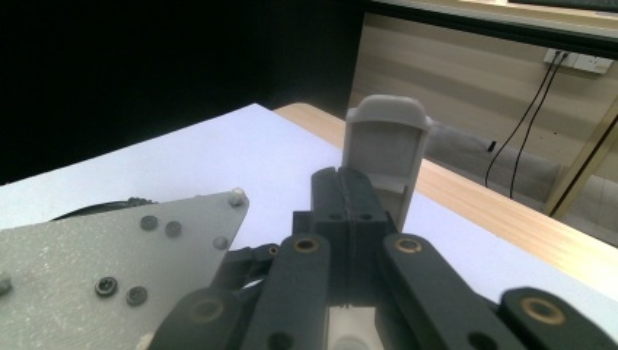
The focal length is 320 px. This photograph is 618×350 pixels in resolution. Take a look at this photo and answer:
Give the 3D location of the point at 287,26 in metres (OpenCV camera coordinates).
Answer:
(-0.061, -0.438, 0.937)

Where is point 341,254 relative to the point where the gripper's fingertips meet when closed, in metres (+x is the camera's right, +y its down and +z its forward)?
(0.000, 0.013, -0.033)

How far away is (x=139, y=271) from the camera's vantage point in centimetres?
8.0

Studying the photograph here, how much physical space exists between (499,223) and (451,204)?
0.053m

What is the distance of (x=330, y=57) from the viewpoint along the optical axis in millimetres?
1156

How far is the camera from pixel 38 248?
76 mm

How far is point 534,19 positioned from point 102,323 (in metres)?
1.148

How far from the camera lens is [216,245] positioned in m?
0.077

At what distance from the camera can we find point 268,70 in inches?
37.05

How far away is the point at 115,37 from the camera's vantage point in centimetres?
59.4

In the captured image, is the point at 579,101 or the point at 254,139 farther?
the point at 579,101

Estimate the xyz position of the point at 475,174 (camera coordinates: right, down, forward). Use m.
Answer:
(0.817, -0.002, 1.542)

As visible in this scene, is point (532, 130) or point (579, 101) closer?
point (579, 101)

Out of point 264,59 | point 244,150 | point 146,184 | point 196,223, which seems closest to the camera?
point 196,223

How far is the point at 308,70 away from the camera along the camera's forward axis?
1.085 metres

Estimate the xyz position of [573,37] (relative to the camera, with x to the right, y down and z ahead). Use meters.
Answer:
(0.620, -0.322, 0.737)

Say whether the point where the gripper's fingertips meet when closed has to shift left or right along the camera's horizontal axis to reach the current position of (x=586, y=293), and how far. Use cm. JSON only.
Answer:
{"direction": "right", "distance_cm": 21.9}

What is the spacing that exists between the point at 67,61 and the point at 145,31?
0.152m

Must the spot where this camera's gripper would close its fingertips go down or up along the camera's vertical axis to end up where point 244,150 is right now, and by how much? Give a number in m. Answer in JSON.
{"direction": "up", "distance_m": 0.038}

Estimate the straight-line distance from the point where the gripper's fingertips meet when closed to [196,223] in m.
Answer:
0.049

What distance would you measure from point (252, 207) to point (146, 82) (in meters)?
0.504

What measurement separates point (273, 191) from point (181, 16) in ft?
1.766

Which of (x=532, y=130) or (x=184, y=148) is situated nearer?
(x=184, y=148)

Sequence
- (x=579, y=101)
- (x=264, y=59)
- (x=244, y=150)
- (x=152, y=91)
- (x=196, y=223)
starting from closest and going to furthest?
1. (x=196, y=223)
2. (x=244, y=150)
3. (x=152, y=91)
4. (x=264, y=59)
5. (x=579, y=101)

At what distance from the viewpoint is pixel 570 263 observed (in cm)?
31.2

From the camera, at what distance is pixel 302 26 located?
984 mm
